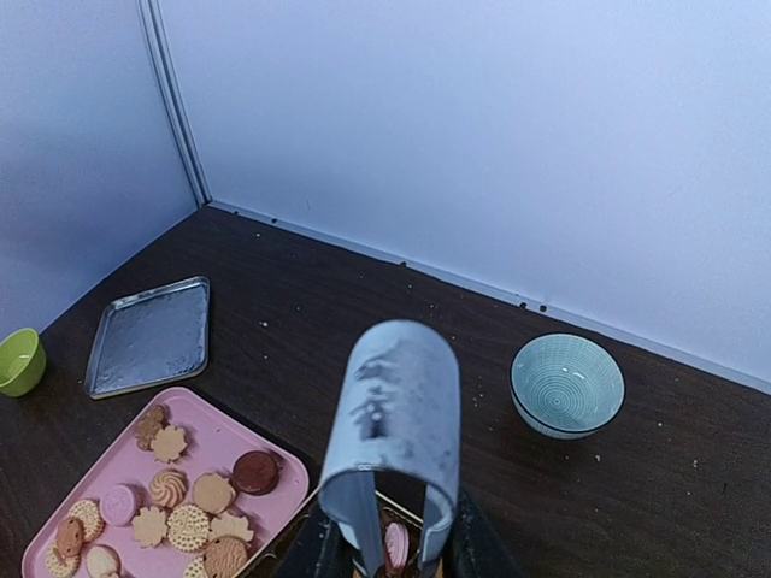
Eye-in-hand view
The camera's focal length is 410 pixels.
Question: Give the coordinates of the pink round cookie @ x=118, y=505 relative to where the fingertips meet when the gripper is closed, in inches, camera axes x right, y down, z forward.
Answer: (-10.5, 6.2, 8.0)

